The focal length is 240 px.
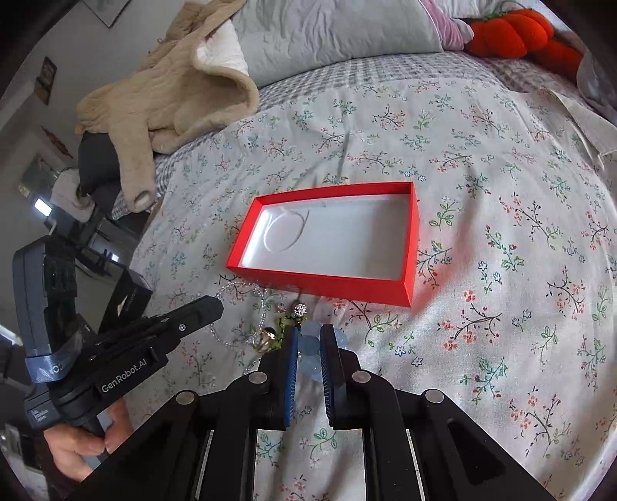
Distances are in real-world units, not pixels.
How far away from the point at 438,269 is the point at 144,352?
232mm

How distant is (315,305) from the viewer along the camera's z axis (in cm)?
23.6

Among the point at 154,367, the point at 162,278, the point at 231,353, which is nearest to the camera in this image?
the point at 154,367

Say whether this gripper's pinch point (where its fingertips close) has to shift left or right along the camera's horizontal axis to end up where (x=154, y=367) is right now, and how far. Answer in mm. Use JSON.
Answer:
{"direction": "left", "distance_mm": 86}

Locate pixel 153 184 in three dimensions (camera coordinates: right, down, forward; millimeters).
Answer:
(-561, -312, 678)

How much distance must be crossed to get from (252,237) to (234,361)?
142 millimetres

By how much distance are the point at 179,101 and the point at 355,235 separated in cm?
95.0

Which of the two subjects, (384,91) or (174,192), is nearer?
(384,91)

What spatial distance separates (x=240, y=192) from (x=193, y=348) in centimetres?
26.2

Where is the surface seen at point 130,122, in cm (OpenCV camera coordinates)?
(-72.9, -60.7, 61.7)

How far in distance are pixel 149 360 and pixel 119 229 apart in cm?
301.0

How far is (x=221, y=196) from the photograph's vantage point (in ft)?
1.33

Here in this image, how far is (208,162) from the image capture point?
1.677ft

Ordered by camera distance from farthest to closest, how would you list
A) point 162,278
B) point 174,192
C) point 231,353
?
point 174,192
point 162,278
point 231,353

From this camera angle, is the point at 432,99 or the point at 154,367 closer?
the point at 154,367

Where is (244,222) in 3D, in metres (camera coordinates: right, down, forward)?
(-0.072, -0.055, 0.254)

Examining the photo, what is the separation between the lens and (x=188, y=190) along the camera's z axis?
52.3 cm

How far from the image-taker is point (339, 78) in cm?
39.4

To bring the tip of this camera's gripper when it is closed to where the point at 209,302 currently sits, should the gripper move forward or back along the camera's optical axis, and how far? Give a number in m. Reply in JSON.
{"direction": "forward", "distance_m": 0.042}

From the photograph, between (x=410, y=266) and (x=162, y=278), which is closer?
(x=410, y=266)

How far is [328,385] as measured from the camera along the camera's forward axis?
0.08 meters

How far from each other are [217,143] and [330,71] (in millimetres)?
345

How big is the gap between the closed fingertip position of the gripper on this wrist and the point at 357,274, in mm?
76

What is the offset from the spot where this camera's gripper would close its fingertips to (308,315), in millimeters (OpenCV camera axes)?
(-2, 8, 106)

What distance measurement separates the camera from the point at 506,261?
164mm

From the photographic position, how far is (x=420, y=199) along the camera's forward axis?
22.9 cm

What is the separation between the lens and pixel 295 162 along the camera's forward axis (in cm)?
37.8
